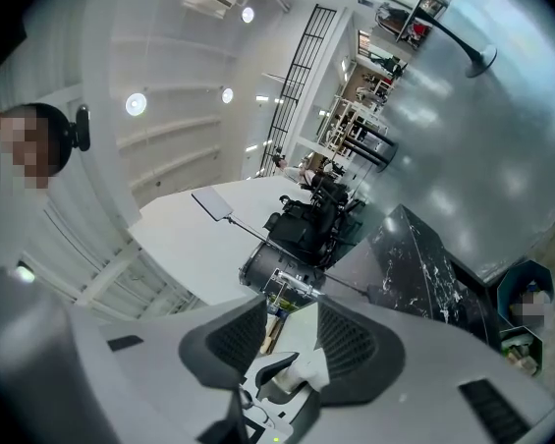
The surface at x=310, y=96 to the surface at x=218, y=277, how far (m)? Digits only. 5.74
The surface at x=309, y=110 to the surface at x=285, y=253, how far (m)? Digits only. 5.12
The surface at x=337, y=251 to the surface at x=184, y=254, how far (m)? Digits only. 1.94
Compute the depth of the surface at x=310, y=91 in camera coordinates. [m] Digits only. 3.99
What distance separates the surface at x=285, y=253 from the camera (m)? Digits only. 1.89
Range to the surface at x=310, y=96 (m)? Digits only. 4.07
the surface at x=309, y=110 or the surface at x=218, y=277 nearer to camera surface at x=218, y=277
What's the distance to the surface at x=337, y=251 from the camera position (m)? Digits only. 1.97
